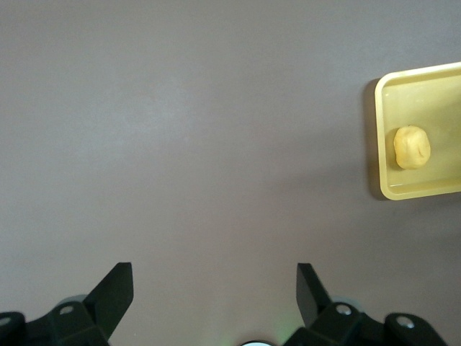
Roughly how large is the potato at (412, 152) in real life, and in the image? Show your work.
Real size: about 8.8 cm
Endpoints: (408, 125), (415, 168)
Size in the image = sqrt((415 - 408)^2 + (168 - 125)^2) = 44 px
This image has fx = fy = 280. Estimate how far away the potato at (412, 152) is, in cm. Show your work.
Depth = focal length * real size / size in the image = 280 * 8.8 / 44 = 56.0 cm
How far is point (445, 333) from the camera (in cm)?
66.4
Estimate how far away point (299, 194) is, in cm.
62.0
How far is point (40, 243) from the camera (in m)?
0.662
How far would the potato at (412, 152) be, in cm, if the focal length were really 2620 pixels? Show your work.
Depth = focal length * real size / size in the image = 2620 * 8.8 / 44 = 524.0 cm
